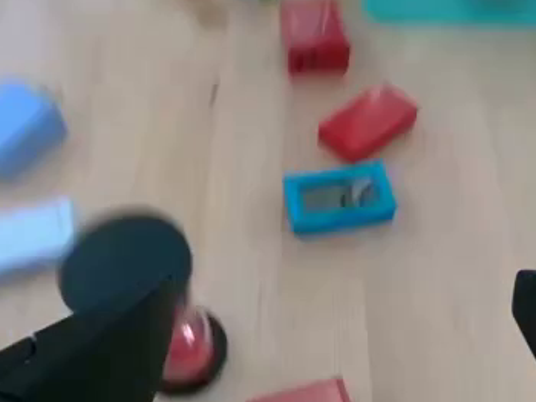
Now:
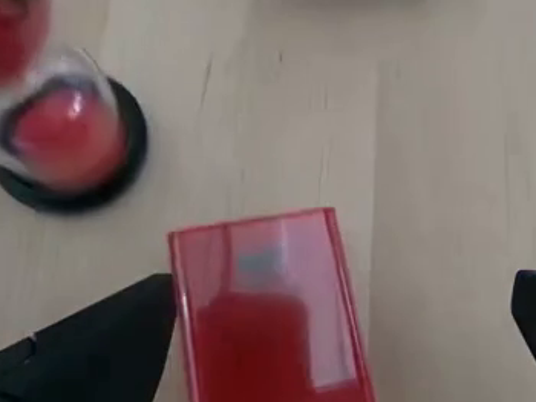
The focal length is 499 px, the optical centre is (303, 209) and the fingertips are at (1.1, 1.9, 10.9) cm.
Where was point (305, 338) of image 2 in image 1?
out of view
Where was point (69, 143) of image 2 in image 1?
[184, 354]
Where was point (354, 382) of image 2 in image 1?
out of view
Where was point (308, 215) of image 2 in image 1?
[327, 384]
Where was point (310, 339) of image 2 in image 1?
out of view
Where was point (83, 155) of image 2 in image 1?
[193, 361]
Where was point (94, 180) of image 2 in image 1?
[198, 375]
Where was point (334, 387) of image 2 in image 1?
out of view
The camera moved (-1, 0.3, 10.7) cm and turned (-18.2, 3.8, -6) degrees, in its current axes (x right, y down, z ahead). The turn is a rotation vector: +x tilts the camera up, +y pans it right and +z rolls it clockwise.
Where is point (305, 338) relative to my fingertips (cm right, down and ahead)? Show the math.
In image 1: out of view, so can't triangulate
Depth ≈ 12.3 cm
Right of the camera = (x - centre x) × depth / focal length = (305 - 303) × 12.3 / 499 = 0.0 cm
Down from the camera = (y - centre y) × depth / focal length = (338 - 209) × 12.3 / 499 = 3.2 cm
From the fingertips = (right, down, depth) - fingertips = (0.0, 3.2, 12.3) - (1.1, 1.9, 10.9) = (-1.1, 1.3, 1.4) cm
Is that point where the fingertips would close? maybe
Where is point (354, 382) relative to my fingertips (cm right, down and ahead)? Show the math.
In image 1: out of view, so can't triangulate
Depth ≈ 12.1 cm
Right of the camera = (x - centre x) × depth / focal length = (354 - 303) × 12.1 / 499 = 1.2 cm
Down from the camera = (y - centre y) × depth / focal length = (382 - 209) × 12.1 / 499 = 4.2 cm
From the fingertips = (right, down, depth) - fingertips = (1.2, 4.2, 12.1) - (1.1, 1.9, 10.9) = (0.1, 2.3, 1.2) cm
Is that point where the fingertips would close? no
